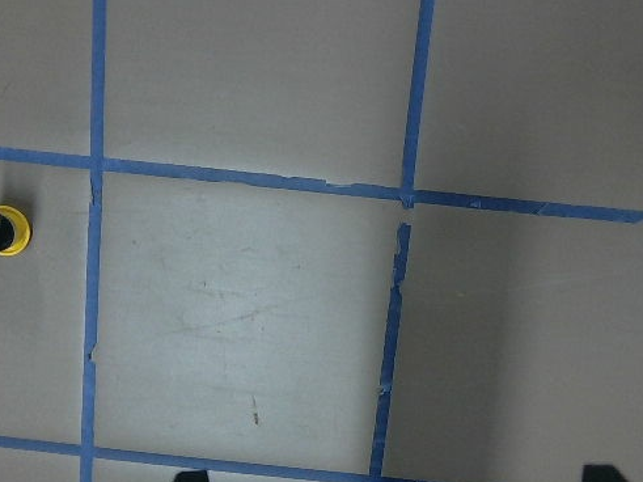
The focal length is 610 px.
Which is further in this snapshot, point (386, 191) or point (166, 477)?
point (166, 477)

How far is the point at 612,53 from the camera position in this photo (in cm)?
44.2

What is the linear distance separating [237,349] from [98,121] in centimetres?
20.6

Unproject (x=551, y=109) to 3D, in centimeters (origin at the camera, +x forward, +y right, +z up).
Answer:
(45.0, 17.2, 9.8)

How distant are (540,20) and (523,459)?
0.344m

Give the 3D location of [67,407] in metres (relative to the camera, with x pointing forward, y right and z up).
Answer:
(0.507, -0.210, -0.139)

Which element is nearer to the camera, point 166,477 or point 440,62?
point 440,62

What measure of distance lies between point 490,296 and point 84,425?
349 mm

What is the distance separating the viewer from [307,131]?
18.25 inches

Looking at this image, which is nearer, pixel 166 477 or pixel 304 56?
pixel 304 56

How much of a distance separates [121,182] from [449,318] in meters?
0.278

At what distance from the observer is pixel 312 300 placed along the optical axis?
482 mm

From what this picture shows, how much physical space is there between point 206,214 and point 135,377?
149mm

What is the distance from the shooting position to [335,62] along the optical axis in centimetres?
45.5

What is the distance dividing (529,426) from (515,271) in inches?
5.11

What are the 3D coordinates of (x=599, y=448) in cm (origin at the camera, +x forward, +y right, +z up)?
(48.4, 22.7, -17.0)

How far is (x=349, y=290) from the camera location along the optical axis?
1.570 feet

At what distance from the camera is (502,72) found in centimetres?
44.9

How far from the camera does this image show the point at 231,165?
0.471 meters

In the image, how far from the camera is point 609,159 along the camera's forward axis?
1.485 feet

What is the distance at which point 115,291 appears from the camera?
0.490 meters
